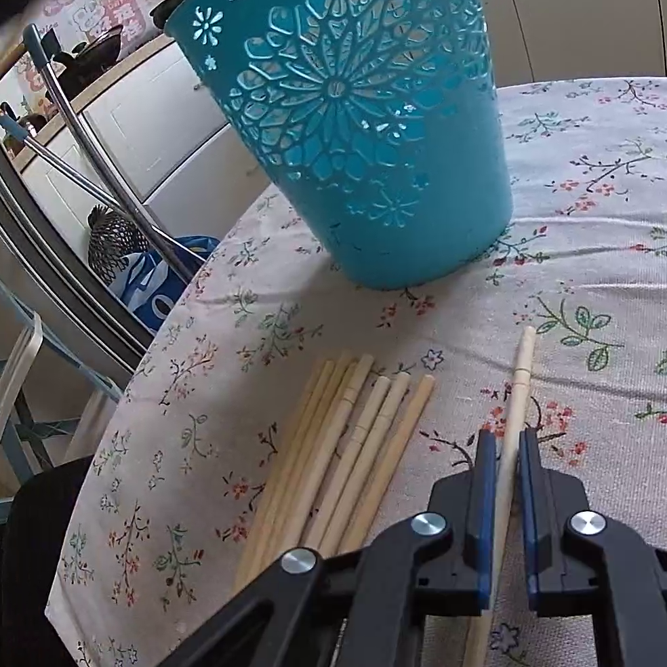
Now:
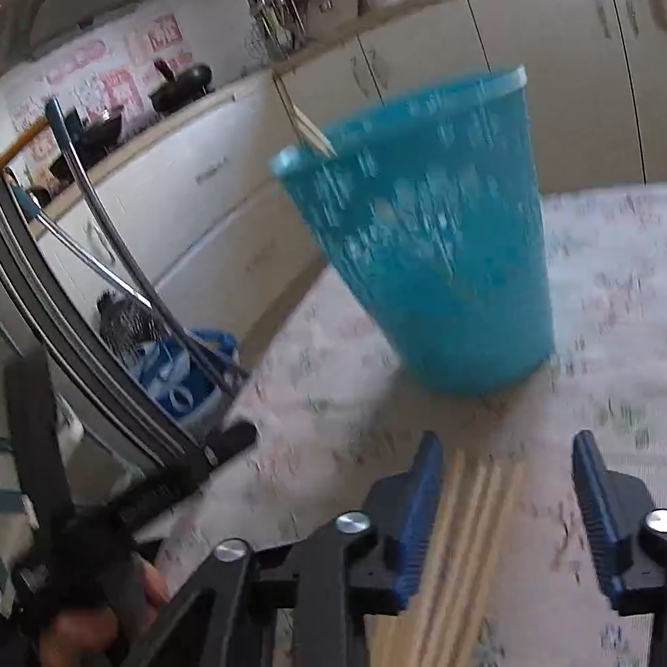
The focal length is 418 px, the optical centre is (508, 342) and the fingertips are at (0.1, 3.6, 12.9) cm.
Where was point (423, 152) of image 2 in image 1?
out of view
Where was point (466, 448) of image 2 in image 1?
[375, 353]
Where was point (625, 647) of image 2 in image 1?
[522, 657]
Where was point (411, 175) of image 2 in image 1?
[290, 2]
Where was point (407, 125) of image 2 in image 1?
out of view
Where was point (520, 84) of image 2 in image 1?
out of view
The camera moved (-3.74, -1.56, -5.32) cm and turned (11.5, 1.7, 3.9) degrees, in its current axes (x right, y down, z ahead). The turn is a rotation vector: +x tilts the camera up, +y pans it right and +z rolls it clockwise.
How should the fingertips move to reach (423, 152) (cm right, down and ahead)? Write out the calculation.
Same point in image 1: out of view, so can't triangulate
Depth: about 14.3 cm
Right of the camera: about -3.2 cm
Down from the camera: about -7.1 cm
From the fingertips = (right, down, depth) - fingertips = (-3.2, -7.1, 14.3) - (0.1, 3.6, 12.9) = (-3.3, -10.7, 1.4) cm
Between the fingers? no
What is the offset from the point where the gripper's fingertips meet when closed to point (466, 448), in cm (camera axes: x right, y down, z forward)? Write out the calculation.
Same point in image 1: (375, 353)
Lens distortion: small
Corrected for the turn = (375, 353) rotated by (-11.5, -1.7, -3.9) degrees = (361, 449)
Disparity in x = 361 - 466 = -105 px
Pixels from centre = 361 - 508 = -147 px
Depth = (focal length * move right - pixels from centre * move ahead) / disparity = (418 * (-3.74) - (-147) * (-5.32)) / (-105) = (-1563.32 - 782.04) / (-105) = -2345.36 / (-105) = 22.3 cm
Right of the camera: about -2.3 cm
Down from the camera: about 5.8 cm
From the fingertips = (right, down, depth) - fingertips = (-2.3, 5.8, 22.3) - (0.1, 3.6, 12.9) = (-2.4, 2.2, 9.4) cm
Between the fingers? no
